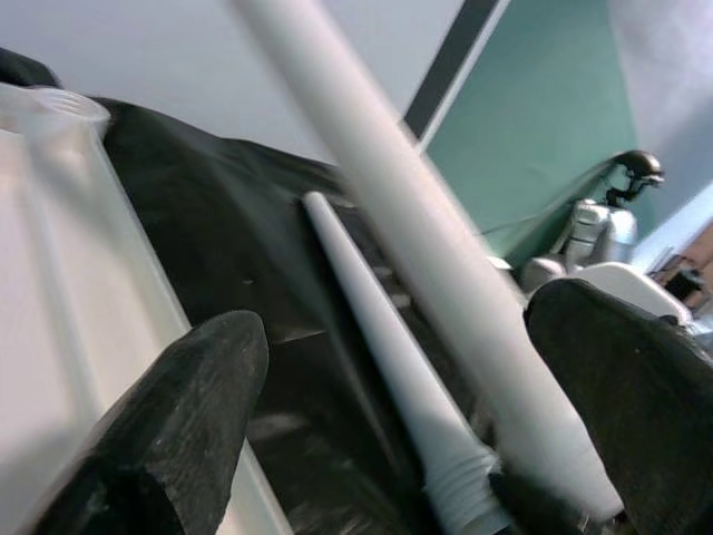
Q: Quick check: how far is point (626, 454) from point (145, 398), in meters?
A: 0.075 m
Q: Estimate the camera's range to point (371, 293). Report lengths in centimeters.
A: 36.0 cm
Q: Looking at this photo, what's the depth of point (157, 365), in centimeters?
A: 7.3 cm
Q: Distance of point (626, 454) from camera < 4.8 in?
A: Yes
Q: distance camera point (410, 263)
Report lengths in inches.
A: 7.7 in
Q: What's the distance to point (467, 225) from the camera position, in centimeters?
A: 20.7 cm
